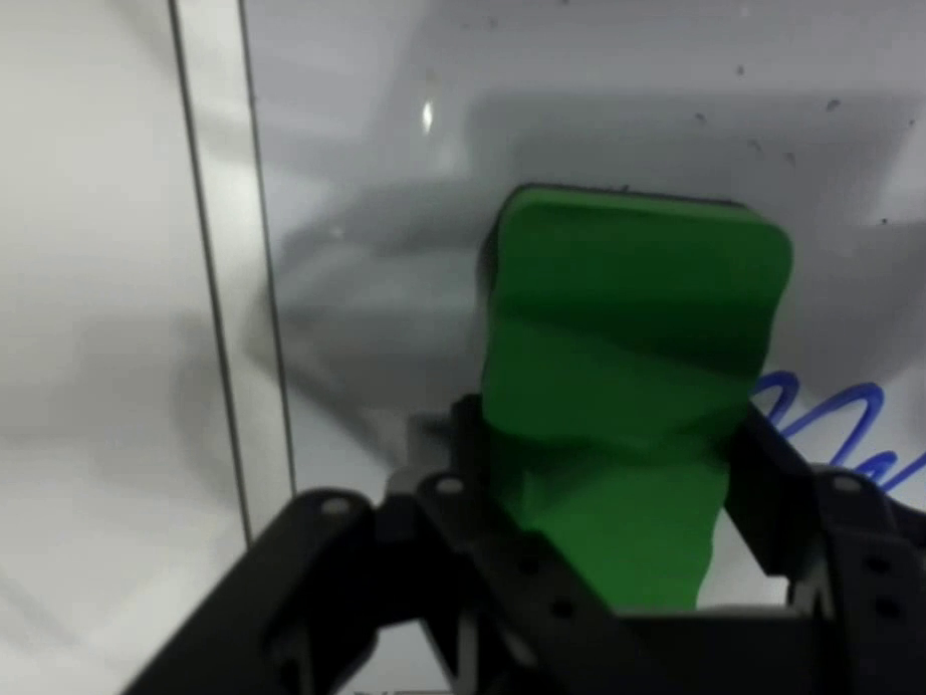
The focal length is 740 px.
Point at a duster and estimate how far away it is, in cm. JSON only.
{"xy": [640, 332], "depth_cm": 14.2}
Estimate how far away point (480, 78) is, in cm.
14.3
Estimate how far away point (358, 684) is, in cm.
20.4
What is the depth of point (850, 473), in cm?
12.6
